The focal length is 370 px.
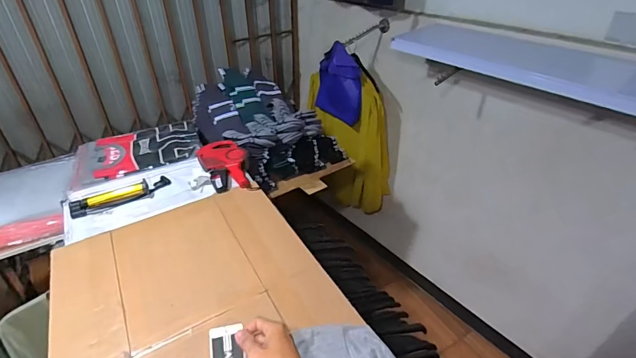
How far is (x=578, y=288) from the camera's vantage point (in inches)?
54.79

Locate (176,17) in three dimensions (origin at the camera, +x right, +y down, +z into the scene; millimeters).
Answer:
(-761, -867, 1904)

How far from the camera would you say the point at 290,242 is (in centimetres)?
83.5

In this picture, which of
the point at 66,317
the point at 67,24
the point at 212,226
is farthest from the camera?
the point at 67,24

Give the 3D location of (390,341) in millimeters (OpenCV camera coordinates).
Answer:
(180, 405, 957)

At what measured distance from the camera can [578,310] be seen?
4.600ft

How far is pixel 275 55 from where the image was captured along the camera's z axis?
227.8 cm

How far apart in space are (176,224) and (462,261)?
1330 millimetres

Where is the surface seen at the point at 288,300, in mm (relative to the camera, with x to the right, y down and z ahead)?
(-58, 230, 722)

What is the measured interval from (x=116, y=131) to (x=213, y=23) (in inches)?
31.85

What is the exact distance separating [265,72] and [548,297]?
72.03 inches

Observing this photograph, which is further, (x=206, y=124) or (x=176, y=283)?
(x=206, y=124)

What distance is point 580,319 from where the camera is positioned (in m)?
1.40

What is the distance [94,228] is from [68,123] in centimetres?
128.9

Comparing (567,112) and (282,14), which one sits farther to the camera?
(282,14)

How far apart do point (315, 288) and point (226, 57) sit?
1.75 metres

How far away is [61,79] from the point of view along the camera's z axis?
5.857ft

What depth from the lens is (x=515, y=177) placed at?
1.46 meters

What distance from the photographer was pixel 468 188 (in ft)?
5.37

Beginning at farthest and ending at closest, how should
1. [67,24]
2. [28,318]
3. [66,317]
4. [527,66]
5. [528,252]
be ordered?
[67,24], [528,252], [527,66], [28,318], [66,317]

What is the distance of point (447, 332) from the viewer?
1.78m

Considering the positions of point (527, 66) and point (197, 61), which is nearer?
point (527, 66)

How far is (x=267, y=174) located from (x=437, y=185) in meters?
0.90
